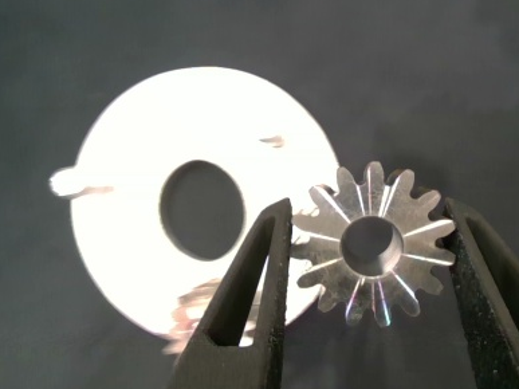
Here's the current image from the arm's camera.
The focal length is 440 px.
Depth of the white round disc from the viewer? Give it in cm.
20.5 cm
